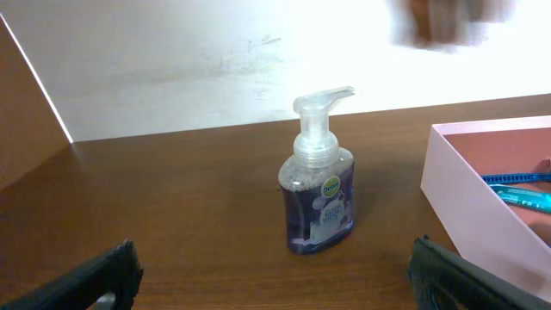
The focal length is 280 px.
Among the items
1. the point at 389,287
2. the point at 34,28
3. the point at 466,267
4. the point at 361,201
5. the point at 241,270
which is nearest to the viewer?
the point at 466,267

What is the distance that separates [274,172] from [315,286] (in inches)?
8.45

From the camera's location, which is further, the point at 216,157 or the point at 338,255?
the point at 216,157

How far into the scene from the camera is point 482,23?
20.37 inches

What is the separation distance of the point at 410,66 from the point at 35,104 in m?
0.805

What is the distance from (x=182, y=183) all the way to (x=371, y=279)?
0.321m

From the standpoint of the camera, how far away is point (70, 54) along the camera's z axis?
1.913ft

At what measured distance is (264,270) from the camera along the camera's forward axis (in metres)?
0.293

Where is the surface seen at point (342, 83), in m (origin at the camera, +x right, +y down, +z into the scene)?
(0.138, -0.153, 0.588)

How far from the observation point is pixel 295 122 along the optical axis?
0.614m

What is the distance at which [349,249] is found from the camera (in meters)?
0.302

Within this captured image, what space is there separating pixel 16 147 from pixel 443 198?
0.761m

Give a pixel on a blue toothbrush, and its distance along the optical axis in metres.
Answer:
[516, 179], 0.340 metres

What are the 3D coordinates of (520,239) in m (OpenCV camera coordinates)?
(0.171, 0.059, 0.193)

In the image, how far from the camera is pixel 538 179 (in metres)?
0.337

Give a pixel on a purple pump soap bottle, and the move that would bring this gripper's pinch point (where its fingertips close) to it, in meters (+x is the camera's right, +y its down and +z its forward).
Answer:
[318,186], offset (0.040, -0.005, 0.162)

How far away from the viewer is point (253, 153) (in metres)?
0.517

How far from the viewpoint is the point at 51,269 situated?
33.2 cm

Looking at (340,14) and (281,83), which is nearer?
(340,14)
